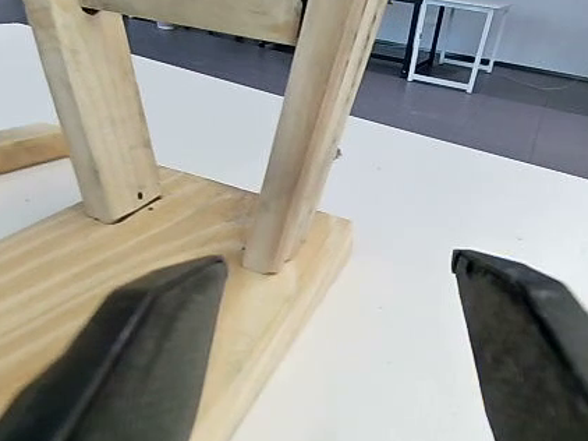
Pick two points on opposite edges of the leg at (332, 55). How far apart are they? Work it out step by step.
Real span ≈ 2.7 cm
Edges: (299, 44), (364, 66)
Span in the image = sqrt((364 - 299)^2 + (66 - 44)^2) = 69 px
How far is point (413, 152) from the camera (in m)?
0.403
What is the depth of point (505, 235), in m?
0.303
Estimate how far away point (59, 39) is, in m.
0.176
